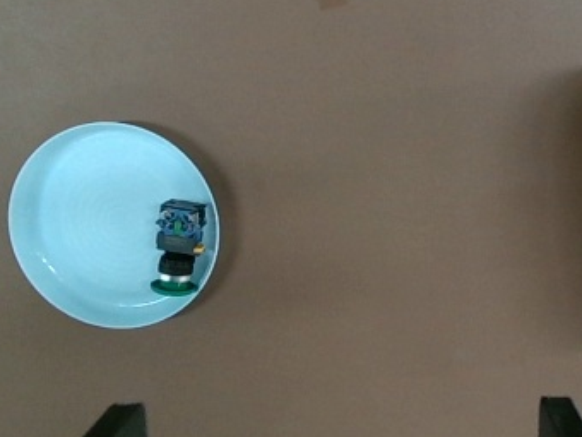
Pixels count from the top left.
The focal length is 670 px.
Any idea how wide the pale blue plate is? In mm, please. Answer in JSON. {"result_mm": 184}
